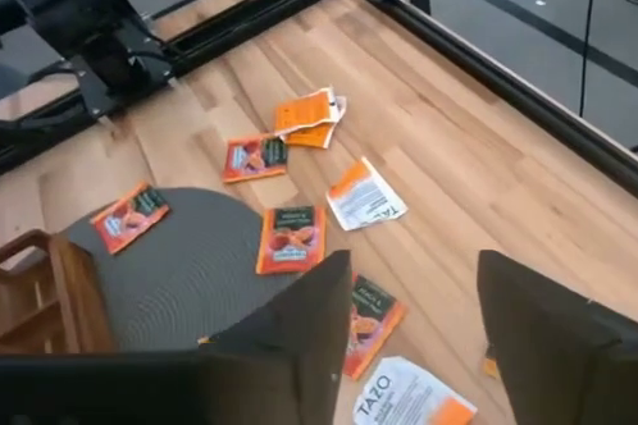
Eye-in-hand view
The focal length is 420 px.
**Question:** Report the depth value at the orange tea sachet at 294,234.
**Answer:** about 16.6 in

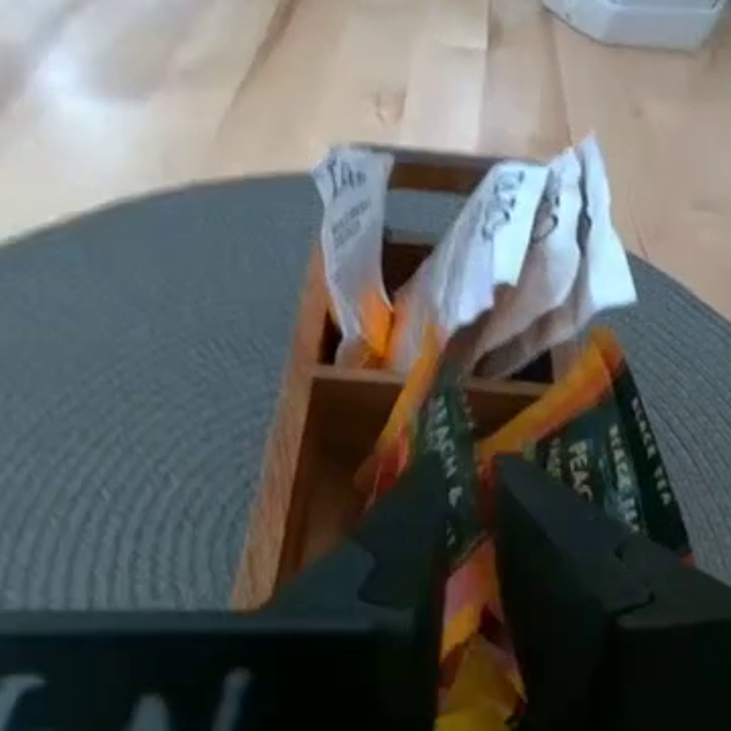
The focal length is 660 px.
**Question:** Report the depth value at the white Tazo sachet at 350,175.
**Answer:** about 7.7 in

